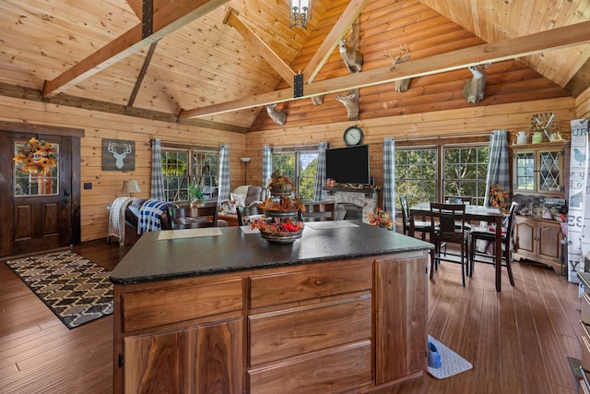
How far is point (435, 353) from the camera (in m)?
2.062
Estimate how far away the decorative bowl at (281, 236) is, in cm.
185.7
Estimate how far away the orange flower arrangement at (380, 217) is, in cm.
275.8
